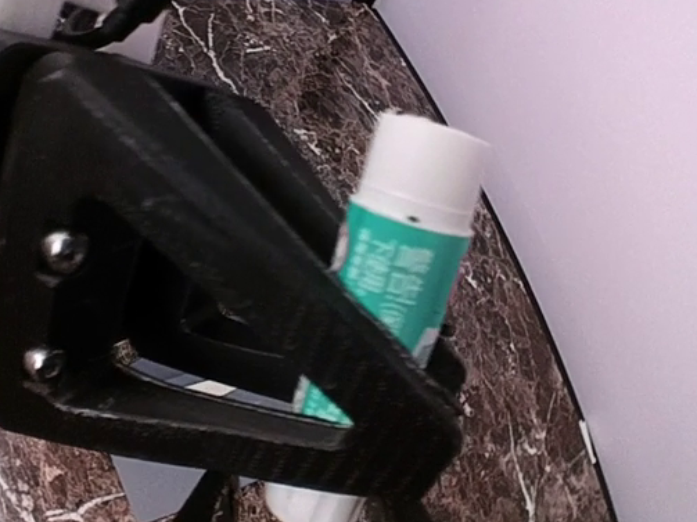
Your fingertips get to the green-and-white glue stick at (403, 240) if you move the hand 1.3 centimeters right, 5.9 centimeters up and 0.7 centimeters back.
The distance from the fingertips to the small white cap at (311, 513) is 2.3 centimeters.
